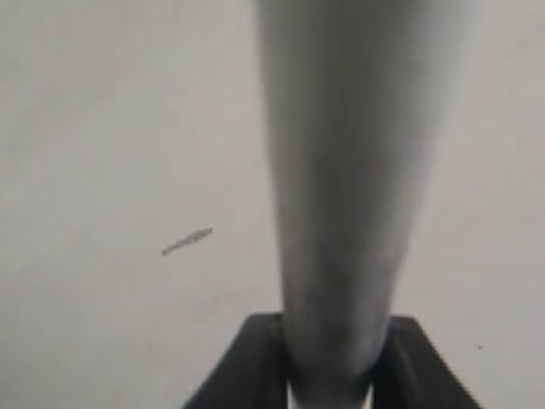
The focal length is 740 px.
### Distance from the point at (74, 91) to the point at (197, 151) (millimeters)? Answer in JSON.
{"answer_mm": 30}

### i need the depth for the point at (482, 365)
Report lengths in millimeters. Answer in JSON.
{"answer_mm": 228}

### ok so the point at (130, 80) and the point at (415, 299), which one is further away from the camera in this shot
Answer in JSON.
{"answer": "point at (415, 299)"}

### How far is the point at (142, 59) to the point at (482, 365) (millimeters)? Answer in JSON.
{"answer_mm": 140}

